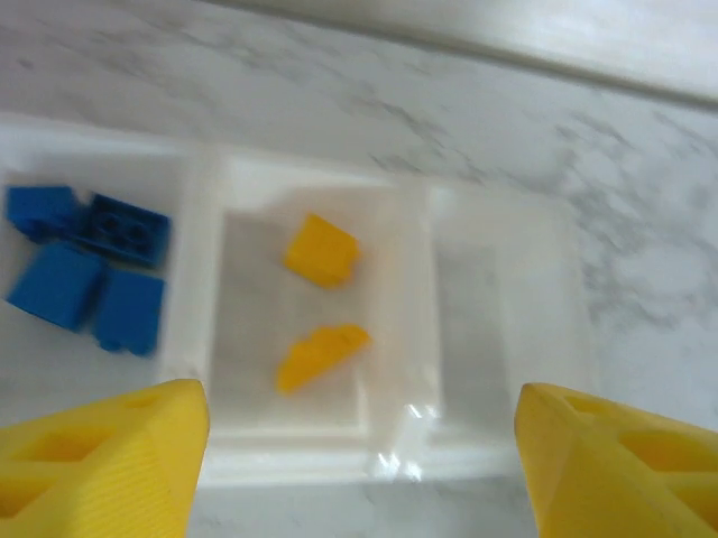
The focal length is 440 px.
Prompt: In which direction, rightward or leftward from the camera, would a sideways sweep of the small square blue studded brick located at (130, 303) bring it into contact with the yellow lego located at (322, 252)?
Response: rightward

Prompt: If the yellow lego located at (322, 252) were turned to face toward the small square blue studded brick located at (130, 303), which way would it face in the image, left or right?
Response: left

